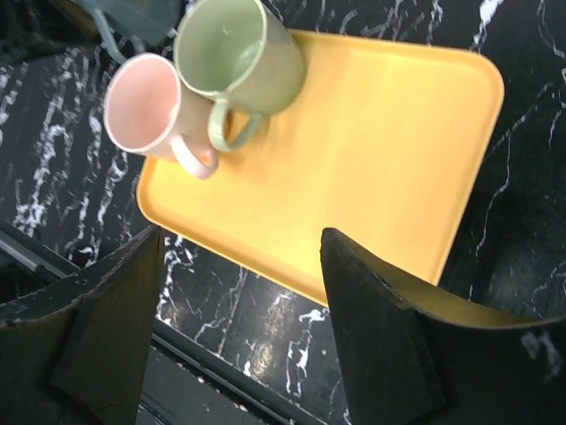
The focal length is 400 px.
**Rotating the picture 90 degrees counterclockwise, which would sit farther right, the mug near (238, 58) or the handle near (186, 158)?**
The handle

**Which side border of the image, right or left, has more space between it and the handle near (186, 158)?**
Right

